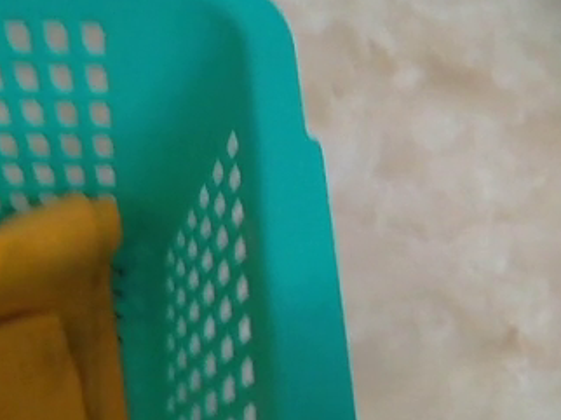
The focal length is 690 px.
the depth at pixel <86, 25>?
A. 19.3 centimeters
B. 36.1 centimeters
A.
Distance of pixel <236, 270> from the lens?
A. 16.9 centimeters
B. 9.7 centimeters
A.
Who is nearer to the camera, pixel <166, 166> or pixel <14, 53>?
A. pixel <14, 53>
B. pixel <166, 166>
A.
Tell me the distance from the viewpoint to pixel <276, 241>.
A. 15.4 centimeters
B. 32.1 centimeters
A.
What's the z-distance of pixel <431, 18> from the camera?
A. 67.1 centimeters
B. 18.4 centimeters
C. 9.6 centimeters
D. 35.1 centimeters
D.
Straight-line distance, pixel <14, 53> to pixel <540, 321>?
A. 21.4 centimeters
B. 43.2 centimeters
A.
